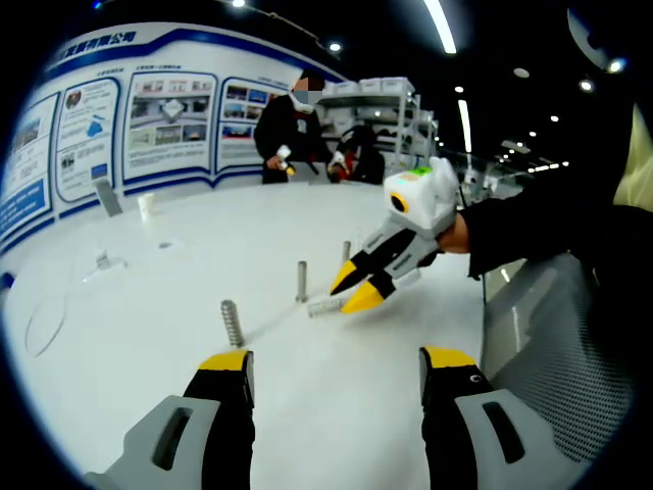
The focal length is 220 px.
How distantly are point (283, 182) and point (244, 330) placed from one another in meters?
1.358

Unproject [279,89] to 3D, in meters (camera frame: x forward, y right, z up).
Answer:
(2.070, -0.654, 1.989)

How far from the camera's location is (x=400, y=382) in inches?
7.06

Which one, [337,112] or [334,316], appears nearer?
[334,316]

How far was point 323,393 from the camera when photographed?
0.166m

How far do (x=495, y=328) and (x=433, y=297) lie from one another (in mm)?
128

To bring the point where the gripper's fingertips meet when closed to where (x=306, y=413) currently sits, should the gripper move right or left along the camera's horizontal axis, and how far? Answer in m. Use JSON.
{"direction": "left", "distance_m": 0.025}

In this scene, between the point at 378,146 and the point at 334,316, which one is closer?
the point at 334,316

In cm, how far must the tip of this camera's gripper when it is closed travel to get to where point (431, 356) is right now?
5.2

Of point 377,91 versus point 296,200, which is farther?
point 377,91

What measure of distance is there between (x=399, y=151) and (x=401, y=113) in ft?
1.368

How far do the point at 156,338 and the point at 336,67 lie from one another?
13.015 ft

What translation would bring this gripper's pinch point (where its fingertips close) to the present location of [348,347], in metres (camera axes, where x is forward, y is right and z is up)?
(0.106, 0.014, -0.048)

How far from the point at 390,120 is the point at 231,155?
9.167 ft

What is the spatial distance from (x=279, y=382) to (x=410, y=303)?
217mm

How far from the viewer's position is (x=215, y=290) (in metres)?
0.284

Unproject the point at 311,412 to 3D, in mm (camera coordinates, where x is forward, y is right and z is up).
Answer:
(146, -17, -138)

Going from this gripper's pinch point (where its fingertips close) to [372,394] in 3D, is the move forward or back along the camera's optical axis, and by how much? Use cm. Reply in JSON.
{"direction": "forward", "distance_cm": 5.1}

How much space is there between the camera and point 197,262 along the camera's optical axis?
34.5 cm

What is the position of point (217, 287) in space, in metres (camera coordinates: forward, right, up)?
(0.291, -0.172, -0.055)

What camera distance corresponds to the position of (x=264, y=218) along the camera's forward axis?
1.996ft

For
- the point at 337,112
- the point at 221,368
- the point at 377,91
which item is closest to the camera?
the point at 221,368

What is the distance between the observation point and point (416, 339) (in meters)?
0.235

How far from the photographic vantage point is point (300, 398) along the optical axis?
15.8 centimetres

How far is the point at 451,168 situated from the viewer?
18.7 cm

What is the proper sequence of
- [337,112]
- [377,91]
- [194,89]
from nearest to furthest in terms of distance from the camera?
[194,89]
[377,91]
[337,112]

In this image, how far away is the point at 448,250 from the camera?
24.2 centimetres
